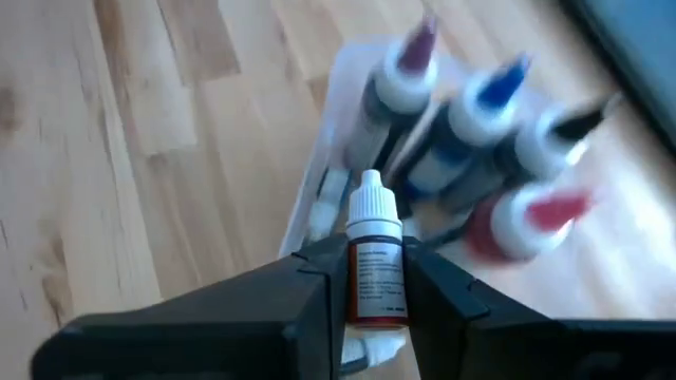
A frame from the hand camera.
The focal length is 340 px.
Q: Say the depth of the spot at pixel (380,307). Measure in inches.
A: roughly 3.4 inches
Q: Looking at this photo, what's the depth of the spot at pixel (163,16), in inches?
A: roughly 10.2 inches
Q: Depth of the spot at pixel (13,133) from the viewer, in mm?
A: roughly 210 millimeters
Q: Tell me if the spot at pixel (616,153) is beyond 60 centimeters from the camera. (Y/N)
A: N
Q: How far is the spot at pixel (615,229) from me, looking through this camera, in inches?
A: roughly 10.4 inches
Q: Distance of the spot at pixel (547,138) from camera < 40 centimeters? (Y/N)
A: Y
